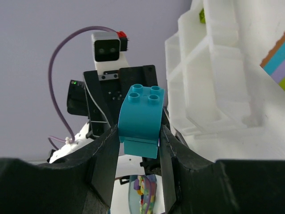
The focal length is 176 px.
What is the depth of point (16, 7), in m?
0.540
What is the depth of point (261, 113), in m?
0.311
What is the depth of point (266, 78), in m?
0.303
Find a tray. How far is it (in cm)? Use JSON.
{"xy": [213, 67], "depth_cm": 32.8}
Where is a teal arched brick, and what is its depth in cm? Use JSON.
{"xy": [141, 117], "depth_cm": 13.4}
